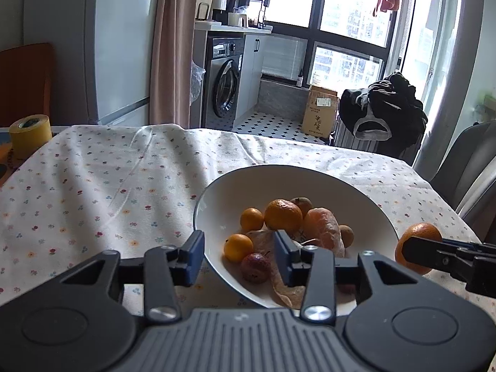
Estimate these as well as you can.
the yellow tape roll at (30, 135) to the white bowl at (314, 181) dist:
16.8 inches
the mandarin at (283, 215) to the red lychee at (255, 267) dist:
2.4 inches
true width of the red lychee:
1.0 inches
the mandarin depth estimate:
9.7 inches
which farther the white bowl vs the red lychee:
the white bowl
